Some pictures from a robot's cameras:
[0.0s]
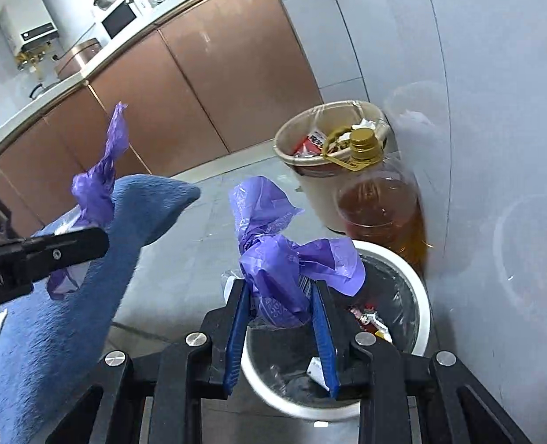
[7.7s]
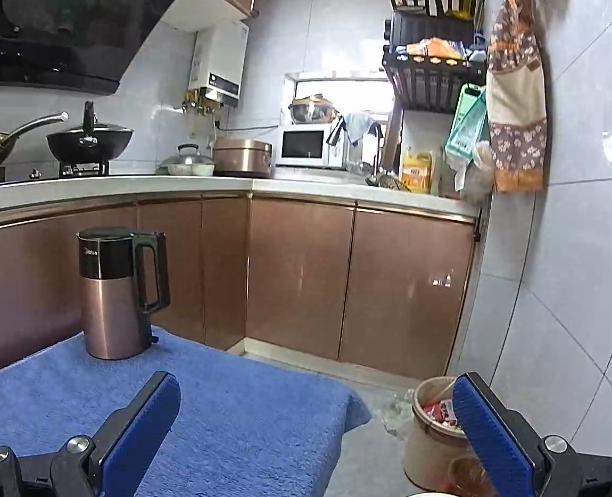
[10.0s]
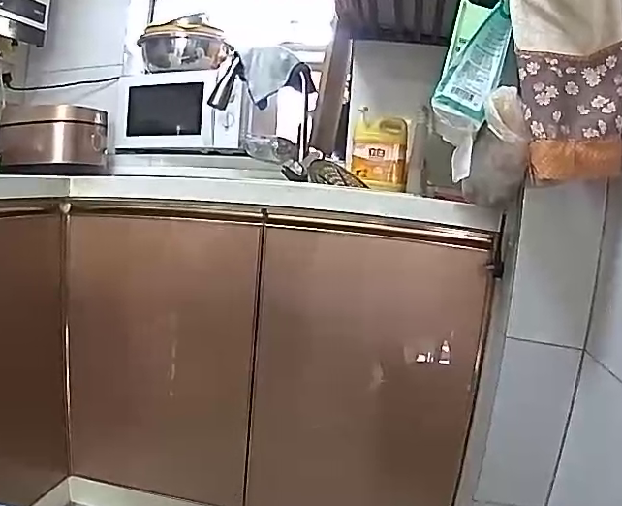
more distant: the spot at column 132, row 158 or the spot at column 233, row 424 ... the spot at column 132, row 158
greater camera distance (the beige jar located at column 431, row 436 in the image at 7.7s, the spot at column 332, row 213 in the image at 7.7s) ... the spot at column 332, row 213 in the image at 7.7s
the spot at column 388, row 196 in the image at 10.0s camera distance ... 111 cm
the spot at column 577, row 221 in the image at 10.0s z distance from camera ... 89 cm
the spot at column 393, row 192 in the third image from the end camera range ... 47 cm
